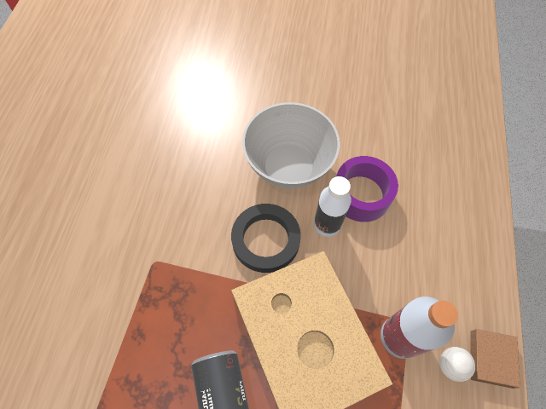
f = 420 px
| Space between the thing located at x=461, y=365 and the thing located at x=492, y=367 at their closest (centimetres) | 0.5 |
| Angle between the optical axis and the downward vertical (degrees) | 26 |
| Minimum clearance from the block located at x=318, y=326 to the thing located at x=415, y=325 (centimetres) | 2.6 |
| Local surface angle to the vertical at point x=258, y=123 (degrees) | 17 |
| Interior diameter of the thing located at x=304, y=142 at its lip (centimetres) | 15.5 |
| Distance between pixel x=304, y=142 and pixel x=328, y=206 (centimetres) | 19.6 |
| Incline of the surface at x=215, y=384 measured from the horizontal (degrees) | 4 |
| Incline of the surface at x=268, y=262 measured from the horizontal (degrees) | 0 |
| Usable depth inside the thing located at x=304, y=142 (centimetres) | 7.8 |
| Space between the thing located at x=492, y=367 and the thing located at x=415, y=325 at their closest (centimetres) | 7.2 |
